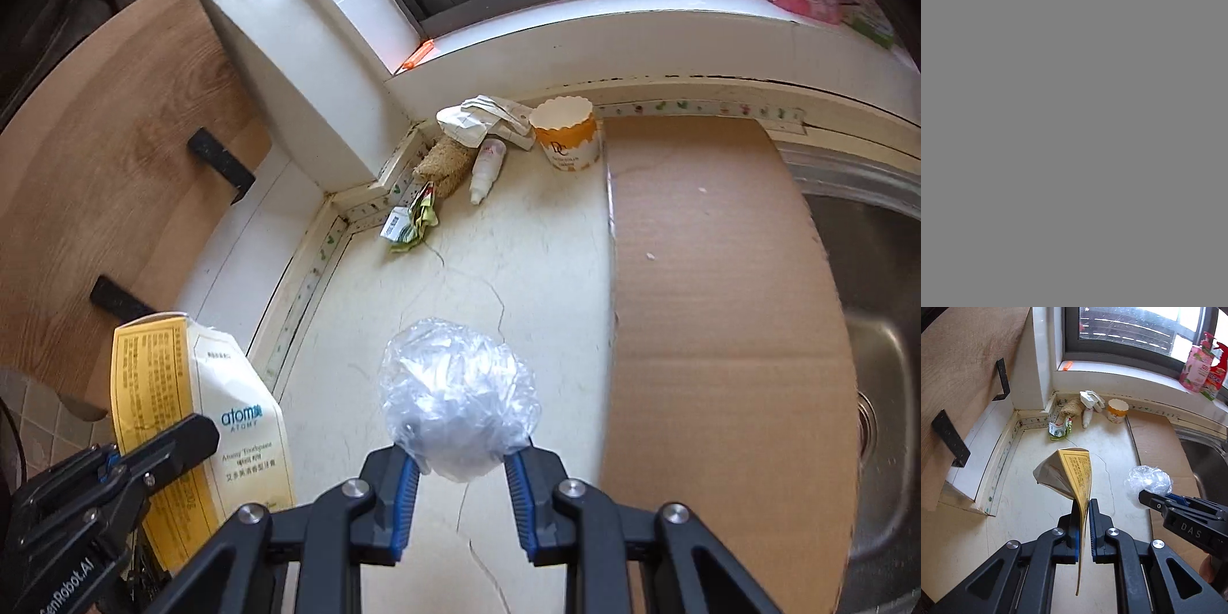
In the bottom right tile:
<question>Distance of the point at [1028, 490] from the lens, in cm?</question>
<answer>27.6cm</answer>
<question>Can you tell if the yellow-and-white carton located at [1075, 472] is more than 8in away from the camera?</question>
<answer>no</answer>
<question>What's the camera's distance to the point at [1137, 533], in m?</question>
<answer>0.221m</answer>
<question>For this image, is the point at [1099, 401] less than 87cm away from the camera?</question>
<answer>yes</answer>
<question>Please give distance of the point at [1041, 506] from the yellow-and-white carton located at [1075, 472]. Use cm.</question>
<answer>18.5cm</answer>
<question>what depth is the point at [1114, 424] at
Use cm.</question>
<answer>38.1cm</answer>
